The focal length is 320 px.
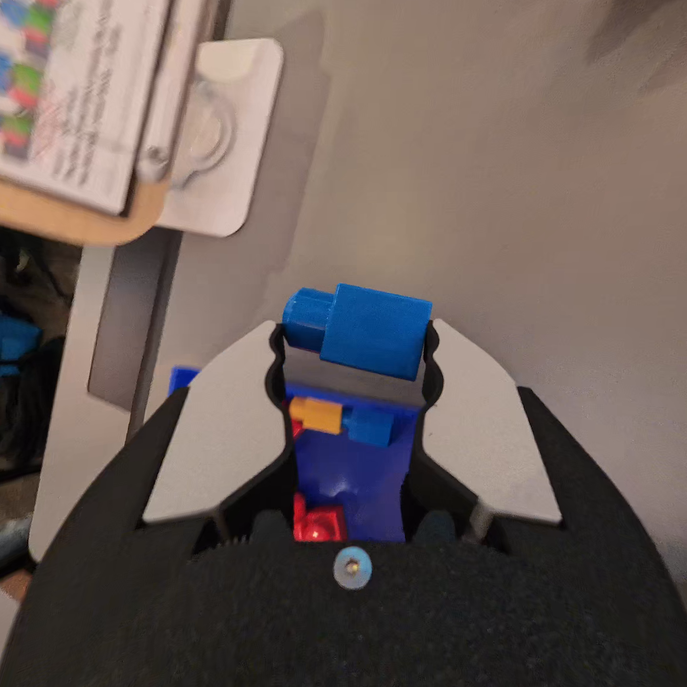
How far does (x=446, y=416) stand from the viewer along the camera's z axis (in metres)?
0.079

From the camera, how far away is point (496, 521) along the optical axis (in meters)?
0.059

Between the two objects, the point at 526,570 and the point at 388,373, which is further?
the point at 388,373

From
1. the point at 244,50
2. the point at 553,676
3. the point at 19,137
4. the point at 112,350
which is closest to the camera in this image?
the point at 553,676

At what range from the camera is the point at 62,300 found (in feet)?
5.372

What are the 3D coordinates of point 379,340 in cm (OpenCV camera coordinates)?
(1.4, -0.1, 12.1)

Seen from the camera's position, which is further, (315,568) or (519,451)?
(519,451)

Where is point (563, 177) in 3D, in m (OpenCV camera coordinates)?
(0.185, -0.139, 0.261)

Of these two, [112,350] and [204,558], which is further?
[112,350]

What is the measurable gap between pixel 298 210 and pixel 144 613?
360 mm

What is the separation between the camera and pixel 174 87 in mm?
243

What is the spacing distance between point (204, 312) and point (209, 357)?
0.179 feet

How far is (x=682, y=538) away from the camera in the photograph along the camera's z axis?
224mm

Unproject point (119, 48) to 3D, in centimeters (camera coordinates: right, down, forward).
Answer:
(-15.6, -20.7, 23.4)

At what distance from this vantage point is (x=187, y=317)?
16.06 inches

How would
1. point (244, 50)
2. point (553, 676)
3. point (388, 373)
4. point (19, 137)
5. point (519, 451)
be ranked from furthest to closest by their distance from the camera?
point (244, 50) → point (19, 137) → point (388, 373) → point (519, 451) → point (553, 676)

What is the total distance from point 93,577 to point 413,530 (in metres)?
0.297

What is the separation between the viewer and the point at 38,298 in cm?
170.1

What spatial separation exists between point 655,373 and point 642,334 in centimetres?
3.1

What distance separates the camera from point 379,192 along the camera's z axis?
32.0 cm

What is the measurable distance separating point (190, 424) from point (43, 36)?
0.296 meters

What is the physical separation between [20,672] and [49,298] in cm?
217.7

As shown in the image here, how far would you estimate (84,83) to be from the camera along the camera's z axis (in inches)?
8.98
